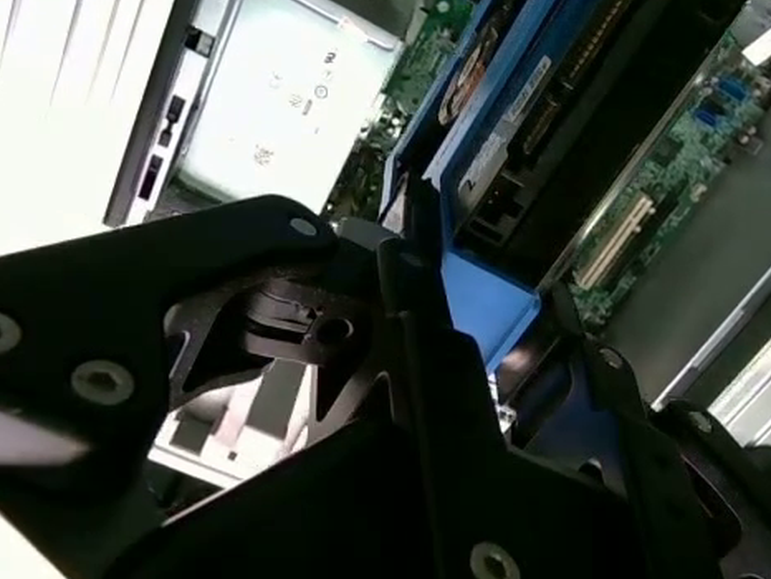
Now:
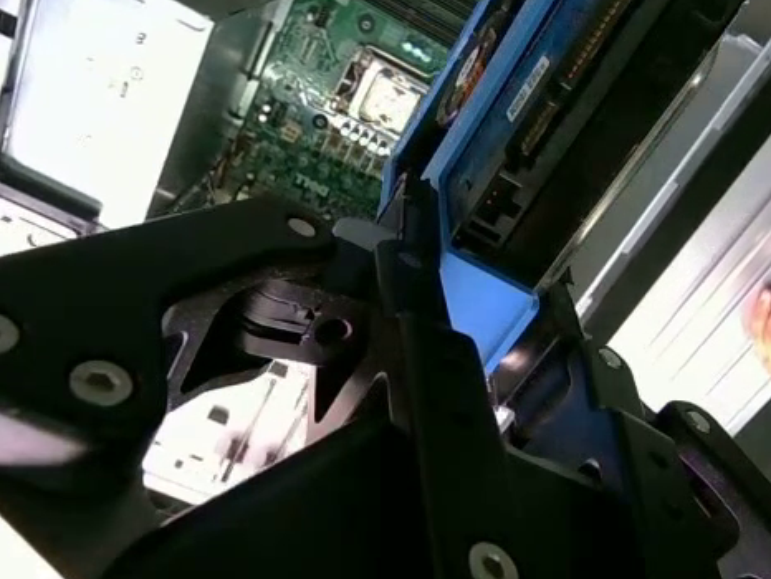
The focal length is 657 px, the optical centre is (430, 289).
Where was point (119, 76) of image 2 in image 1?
[304, 95]
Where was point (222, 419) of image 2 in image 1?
hidden
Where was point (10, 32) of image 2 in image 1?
[207, 52]
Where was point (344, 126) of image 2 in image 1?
hidden
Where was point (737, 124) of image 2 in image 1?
out of view
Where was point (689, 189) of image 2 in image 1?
out of view
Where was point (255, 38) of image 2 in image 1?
hidden
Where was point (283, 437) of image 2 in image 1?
hidden
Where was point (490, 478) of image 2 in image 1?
on the gripper
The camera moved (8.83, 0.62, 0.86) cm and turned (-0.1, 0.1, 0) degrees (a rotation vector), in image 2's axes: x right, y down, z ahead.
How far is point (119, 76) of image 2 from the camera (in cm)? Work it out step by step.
In image 1: (304, 95)
Lens distortion: small
With the camera's turn undone = (304, 95) rotated by (0.1, -0.1, 0) degrees = (303, 94)
Parallax in x = 303 − 119 = 184 px
Pixels from centre = 303 − 430 = -127 px
Depth = (focal length × move right − pixels from centre × move ahead) / parallax = (657 × 8.83 − (-127) × 0.86) / 184 = (5801.31 − (-109.22)) / 184 = 5910.53 / 184 = 32.1 cm
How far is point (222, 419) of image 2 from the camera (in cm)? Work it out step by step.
In image 1: hidden, so can't triangulate
Depth ≈ 60.5 cm
